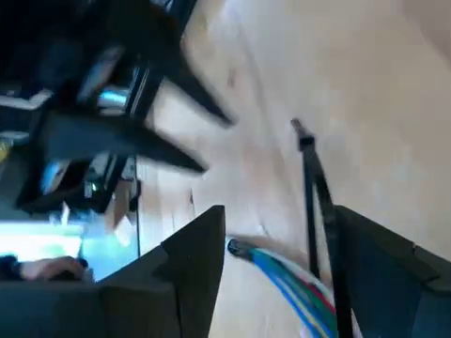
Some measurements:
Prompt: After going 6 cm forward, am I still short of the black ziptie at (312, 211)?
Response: no

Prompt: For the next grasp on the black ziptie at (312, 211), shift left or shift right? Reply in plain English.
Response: With the gripper as reference, the black ziptie at (312, 211) sits to the right.

